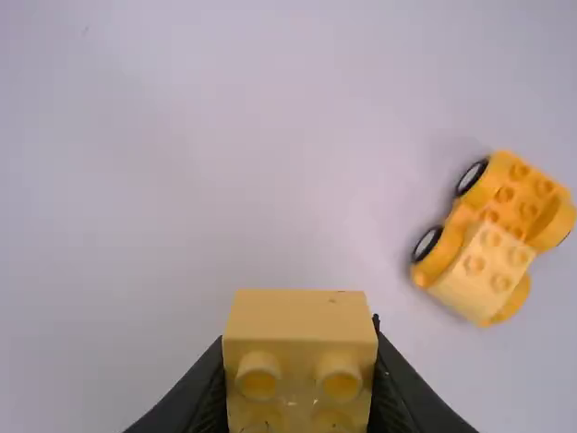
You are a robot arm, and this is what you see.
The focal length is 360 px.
Prompt: Which of pixel [174, 272] and the car at [529, 201] is at the front, depth-wise?
Response: car at [529, 201]

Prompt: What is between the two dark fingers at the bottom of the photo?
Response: A yellow studded toy block is between the fingers.

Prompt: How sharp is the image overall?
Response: The image is somewhat soft and blurry.

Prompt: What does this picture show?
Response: A dark gripper holds a yellow toy block above a plain pale surface, with a yellow-orange toy car made of studded bricks off to the right.

